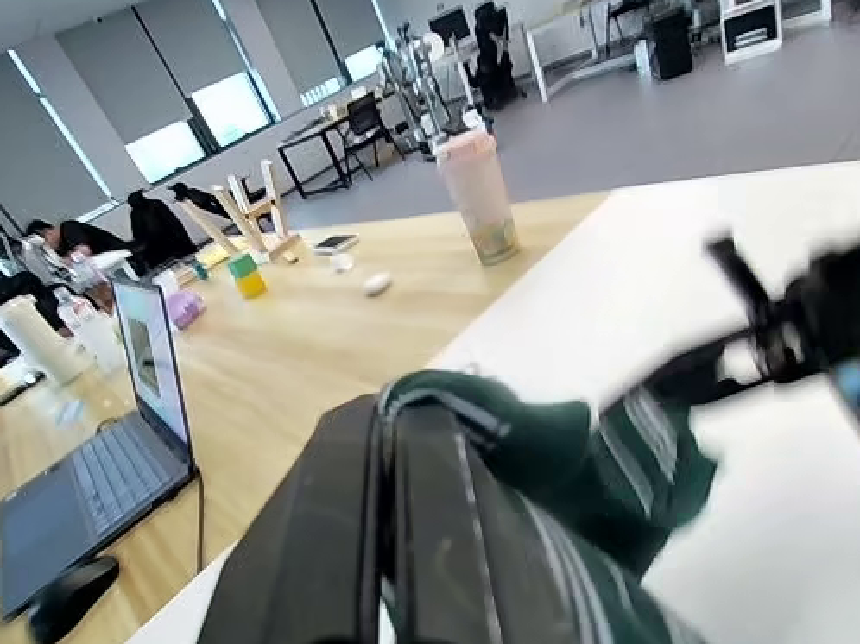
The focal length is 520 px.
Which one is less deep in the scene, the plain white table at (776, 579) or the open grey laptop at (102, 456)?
The plain white table

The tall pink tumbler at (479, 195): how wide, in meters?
0.072 meters

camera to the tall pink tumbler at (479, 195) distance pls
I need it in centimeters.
71.2 centimeters

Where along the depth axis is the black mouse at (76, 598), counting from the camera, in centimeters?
50.9 centimeters

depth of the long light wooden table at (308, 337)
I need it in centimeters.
80.8 centimeters

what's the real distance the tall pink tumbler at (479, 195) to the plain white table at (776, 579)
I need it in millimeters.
552 millimeters

